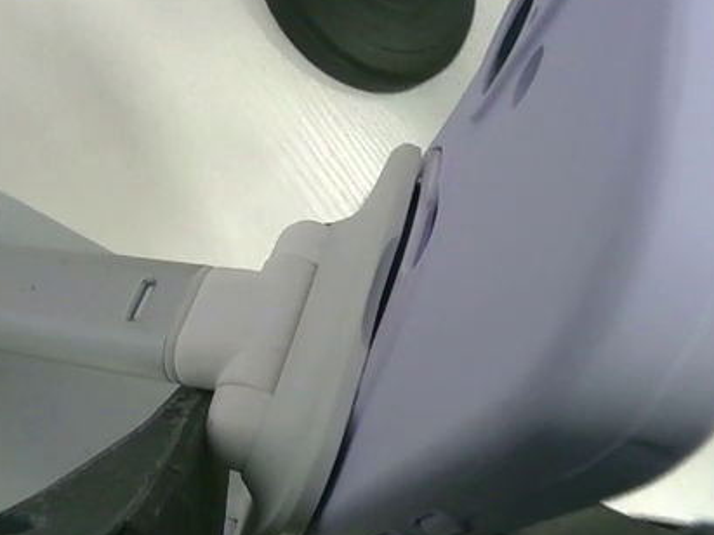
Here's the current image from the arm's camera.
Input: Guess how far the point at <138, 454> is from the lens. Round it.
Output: 9cm
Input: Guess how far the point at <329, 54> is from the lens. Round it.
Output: 32cm
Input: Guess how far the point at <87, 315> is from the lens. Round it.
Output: 13cm
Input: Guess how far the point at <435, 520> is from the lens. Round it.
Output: 7cm
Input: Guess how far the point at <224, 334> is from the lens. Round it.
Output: 12cm
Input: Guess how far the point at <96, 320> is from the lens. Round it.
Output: 13cm
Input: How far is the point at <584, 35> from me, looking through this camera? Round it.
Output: 7cm
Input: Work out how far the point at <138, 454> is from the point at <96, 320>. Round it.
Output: 4cm
